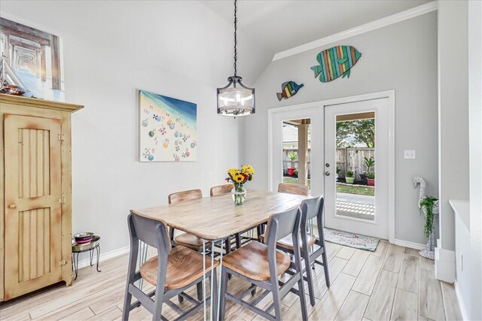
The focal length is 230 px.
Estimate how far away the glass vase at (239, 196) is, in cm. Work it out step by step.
Edges: (241, 188), (241, 204)
Actual size: about 15.6 cm
Size in the image = 204 - 188 = 16 px
Depth = focal length * actual size / size in the image = 230 * 15.6 / 16 = 224.2 cm
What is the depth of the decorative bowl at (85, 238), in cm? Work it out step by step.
Edges: (73, 239), (93, 236)
Actual size: about 20.4 cm
Size in the image = sqrt((93 - 73)^2 + (239 - 236)^2) = 20 px
Depth = focal length * actual size / size in the image = 230 * 20.4 / 20 = 234.6 cm
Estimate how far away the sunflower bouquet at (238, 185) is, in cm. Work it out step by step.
Edges: (250, 165), (235, 204)
Actual size: about 39.3 cm
Size in the image = sqrt((250 - 235)^2 + (204 - 165)^2) = 42 px
Depth = focal length * actual size / size in the image = 230 * 39.3 / 42 = 215.2 cm
